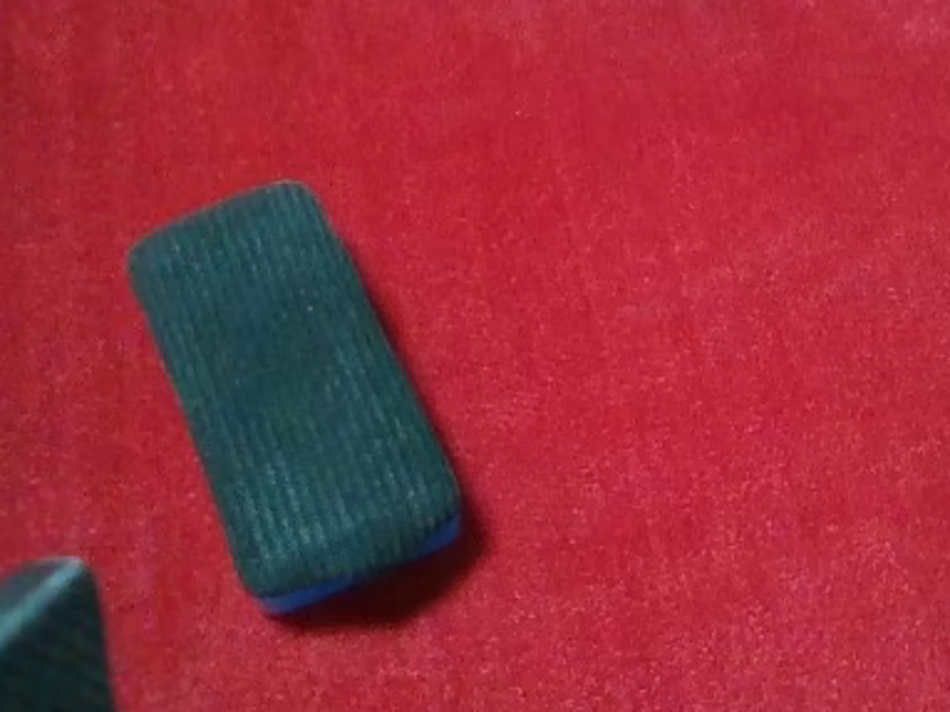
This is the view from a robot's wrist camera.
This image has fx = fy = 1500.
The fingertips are 247 millimetres off the work surface.
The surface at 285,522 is 28 millimetres above the work surface.
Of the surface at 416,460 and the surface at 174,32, the surface at 416,460 is higher.
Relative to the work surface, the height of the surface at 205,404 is 28 millimetres.
